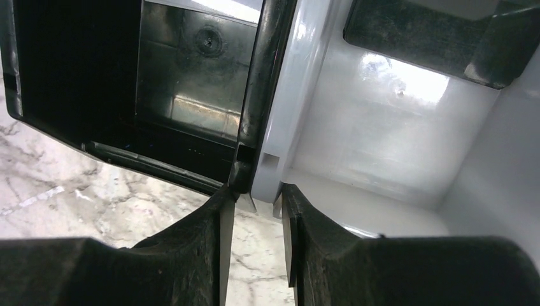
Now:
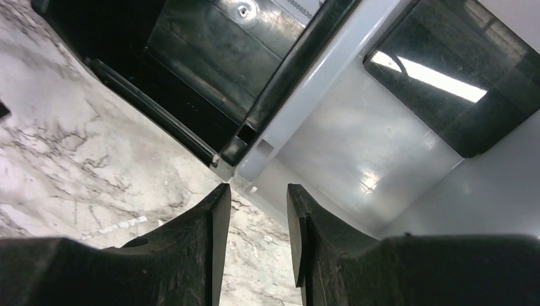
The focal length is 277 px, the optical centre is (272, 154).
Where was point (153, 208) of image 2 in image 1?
[69, 177]
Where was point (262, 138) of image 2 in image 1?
moved
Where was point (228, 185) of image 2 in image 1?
moved
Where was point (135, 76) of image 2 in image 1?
moved
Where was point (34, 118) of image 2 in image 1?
out of view
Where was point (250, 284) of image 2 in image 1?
hidden
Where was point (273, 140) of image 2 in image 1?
moved
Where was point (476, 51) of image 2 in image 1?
out of view
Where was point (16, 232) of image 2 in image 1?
out of view
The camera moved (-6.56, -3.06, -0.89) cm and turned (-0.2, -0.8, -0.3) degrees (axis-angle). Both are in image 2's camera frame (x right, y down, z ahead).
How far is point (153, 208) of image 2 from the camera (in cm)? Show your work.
Match in image 1: (69, 177)
Lens distortion: small
With the camera's turn undone = (69, 177) rotated by (0.2, 0.8, 0.3) degrees = (75, 175)
Disparity in x = 75 - 153 = -78 px
Pixels from centre = 75 - 272 = -197 px
Depth = (focal length · move right - pixels from centre · move ahead) / disparity = (277 · (-6.56) - (-197) · (-0.89)) / (-78) = (-1817.12 - 175.33) / (-78) = -1992.45 / (-78) = 25.5 cm
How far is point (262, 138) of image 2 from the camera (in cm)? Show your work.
Match in image 1: it moved, so can't triangulate
Depth ≈ 12.0 cm
